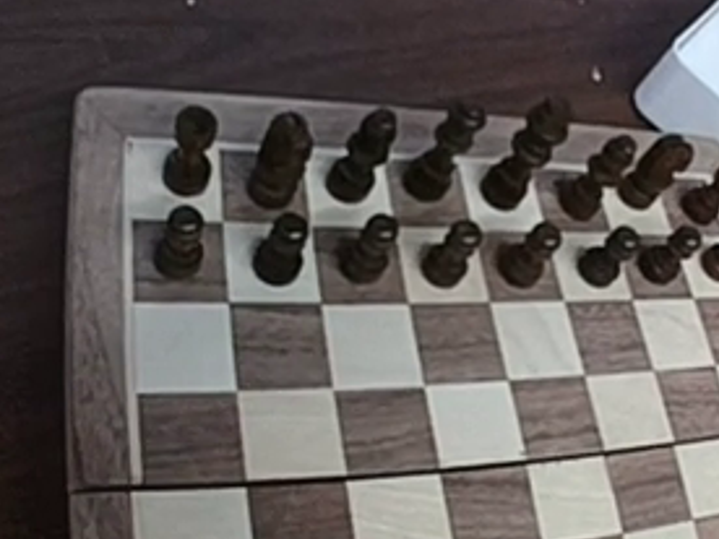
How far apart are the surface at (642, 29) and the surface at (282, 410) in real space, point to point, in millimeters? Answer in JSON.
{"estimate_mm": 308}
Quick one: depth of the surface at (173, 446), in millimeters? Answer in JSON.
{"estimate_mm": 252}
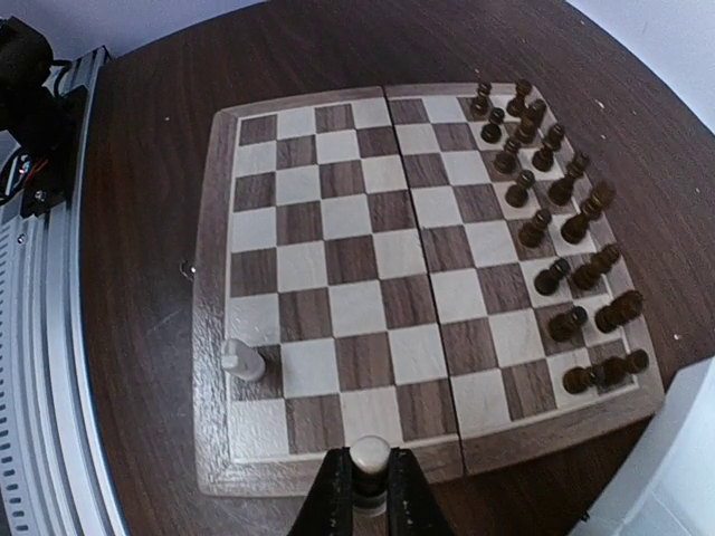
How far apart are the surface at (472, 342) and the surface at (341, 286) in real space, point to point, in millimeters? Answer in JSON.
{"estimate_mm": 80}
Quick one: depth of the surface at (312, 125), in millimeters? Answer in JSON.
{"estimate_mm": 274}
